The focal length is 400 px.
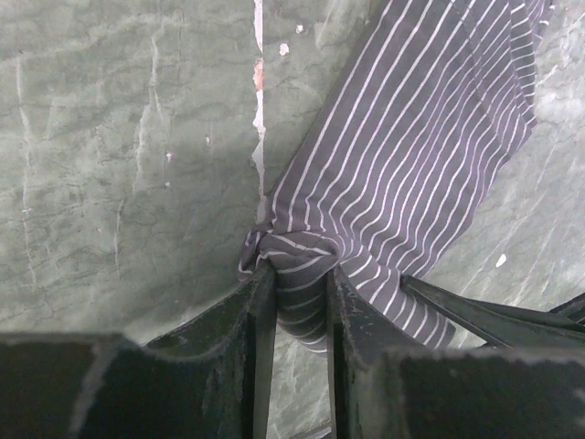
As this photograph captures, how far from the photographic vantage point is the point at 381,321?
0.289 feet

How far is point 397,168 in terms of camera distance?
16.5 centimetres

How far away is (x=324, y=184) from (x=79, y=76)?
85 mm

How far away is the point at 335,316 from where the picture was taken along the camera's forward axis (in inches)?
3.62

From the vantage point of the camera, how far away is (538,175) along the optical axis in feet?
0.780

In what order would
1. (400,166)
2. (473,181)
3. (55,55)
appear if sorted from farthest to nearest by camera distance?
(473,181) → (400,166) → (55,55)

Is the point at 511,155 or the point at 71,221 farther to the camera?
the point at 511,155

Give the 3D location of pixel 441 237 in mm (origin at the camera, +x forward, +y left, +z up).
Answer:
(190, -74, -9)

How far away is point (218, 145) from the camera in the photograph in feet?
0.445

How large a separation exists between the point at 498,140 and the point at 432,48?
6.9 cm

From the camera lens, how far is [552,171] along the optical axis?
0.244 meters

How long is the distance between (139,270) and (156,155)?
40mm

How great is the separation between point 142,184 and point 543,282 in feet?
0.996

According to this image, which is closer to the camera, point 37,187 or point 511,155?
point 37,187

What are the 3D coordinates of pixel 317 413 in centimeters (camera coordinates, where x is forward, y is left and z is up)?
(21.7, -1.4, -10.8)

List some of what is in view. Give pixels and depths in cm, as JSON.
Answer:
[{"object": "striped underwear", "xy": [409, 165], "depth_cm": 16.7}]

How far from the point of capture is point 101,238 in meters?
0.129

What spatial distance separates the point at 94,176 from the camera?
121 millimetres
